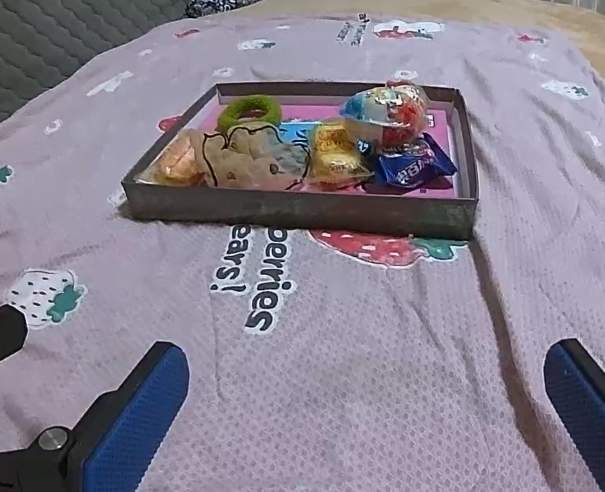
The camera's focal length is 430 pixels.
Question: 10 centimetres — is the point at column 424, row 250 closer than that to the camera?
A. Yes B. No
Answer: B

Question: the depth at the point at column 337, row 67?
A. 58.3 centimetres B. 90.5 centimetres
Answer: A

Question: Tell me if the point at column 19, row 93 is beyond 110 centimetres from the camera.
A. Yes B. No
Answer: B

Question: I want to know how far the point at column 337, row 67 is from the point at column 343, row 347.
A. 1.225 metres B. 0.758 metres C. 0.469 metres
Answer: C

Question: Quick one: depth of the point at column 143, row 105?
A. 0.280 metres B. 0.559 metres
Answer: B

